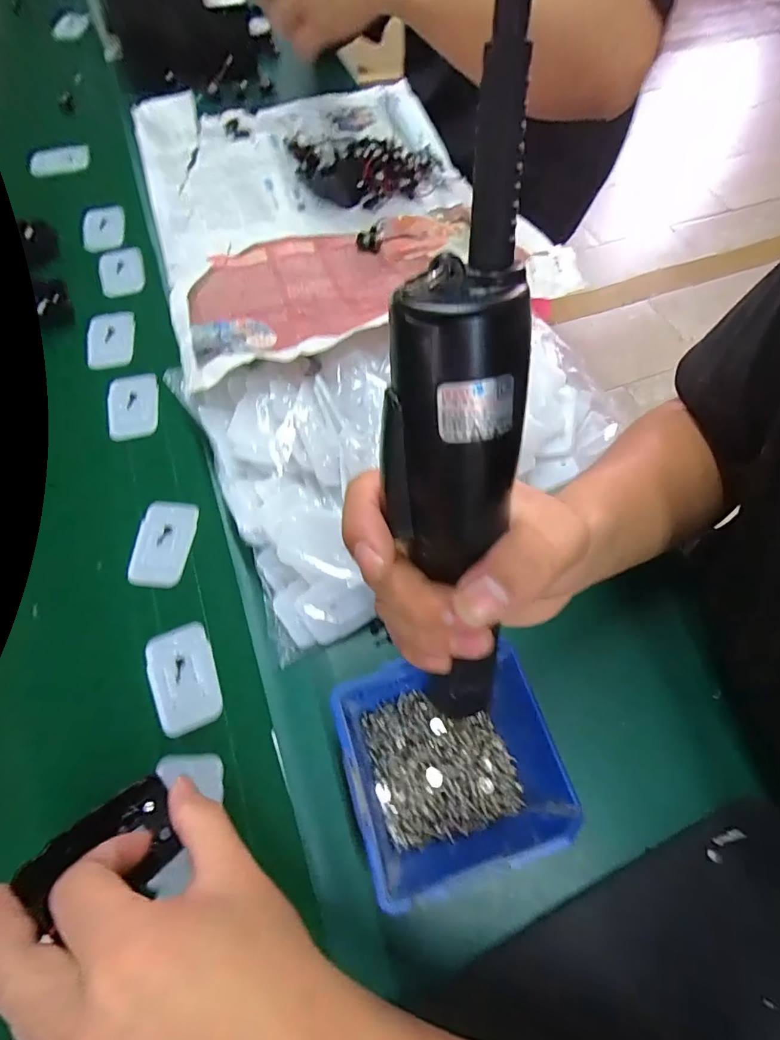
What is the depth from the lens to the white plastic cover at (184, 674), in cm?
33.7
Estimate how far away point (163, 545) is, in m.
0.381
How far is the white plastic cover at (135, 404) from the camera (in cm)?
43.8
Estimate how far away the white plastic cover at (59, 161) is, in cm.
61.2
